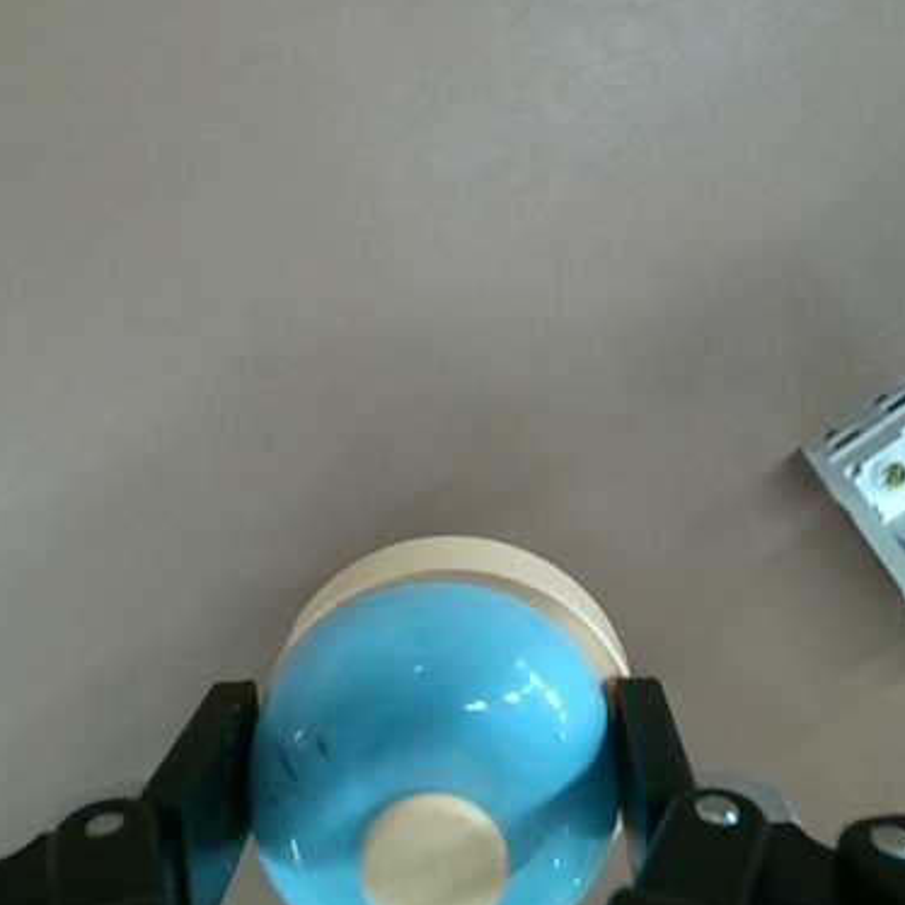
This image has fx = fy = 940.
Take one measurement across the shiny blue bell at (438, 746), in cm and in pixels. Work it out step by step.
Physical span ≈ 5.2 cm
Edge pixels: (254, 737), (614, 755)
Apparent span = √((614 - 254)² + (755 - 737)²) = 360 px
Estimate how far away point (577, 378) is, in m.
0.276
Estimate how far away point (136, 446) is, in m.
0.278
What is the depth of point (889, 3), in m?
0.263
